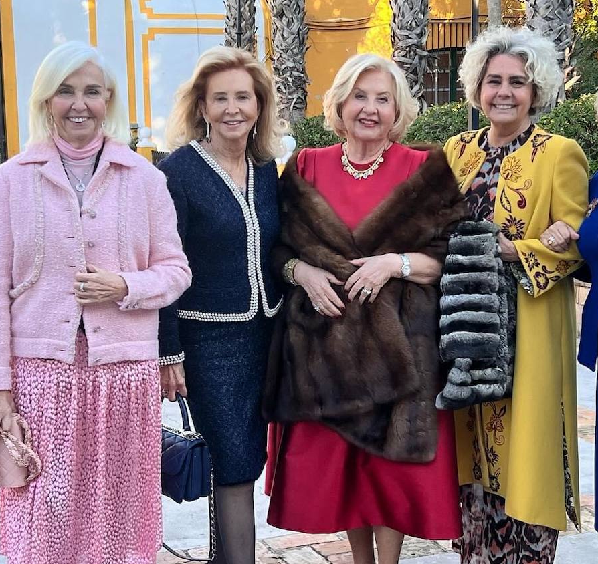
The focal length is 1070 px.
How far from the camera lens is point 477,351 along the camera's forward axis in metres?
3.14

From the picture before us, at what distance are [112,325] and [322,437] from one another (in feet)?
2.59

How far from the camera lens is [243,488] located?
3303 mm

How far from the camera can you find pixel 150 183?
3017 mm

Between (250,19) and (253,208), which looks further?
(250,19)

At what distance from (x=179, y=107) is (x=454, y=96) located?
756 inches

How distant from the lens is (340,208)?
10.8 feet

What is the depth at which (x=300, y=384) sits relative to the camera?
10.7ft

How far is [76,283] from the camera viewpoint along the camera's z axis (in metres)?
2.90

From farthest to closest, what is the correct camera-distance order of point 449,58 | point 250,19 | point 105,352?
1. point 449,58
2. point 250,19
3. point 105,352

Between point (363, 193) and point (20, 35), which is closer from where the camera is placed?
point (363, 193)

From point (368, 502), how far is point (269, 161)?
1122 mm

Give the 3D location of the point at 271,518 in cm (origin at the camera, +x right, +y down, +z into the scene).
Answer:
(-9, 77, 344)

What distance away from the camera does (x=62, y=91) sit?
296 cm

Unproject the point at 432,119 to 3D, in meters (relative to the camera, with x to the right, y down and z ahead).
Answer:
(1.50, -1.84, 11.99)

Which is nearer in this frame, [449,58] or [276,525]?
[276,525]

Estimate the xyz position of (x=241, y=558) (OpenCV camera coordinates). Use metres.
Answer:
(-0.18, 0.85, 3.27)

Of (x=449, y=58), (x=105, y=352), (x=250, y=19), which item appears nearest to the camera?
(x=105, y=352)

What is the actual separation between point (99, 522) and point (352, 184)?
126 cm

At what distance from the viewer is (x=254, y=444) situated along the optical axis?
331 centimetres

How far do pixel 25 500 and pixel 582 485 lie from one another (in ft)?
9.51

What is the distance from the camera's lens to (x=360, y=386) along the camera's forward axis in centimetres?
321

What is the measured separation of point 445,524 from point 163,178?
136cm
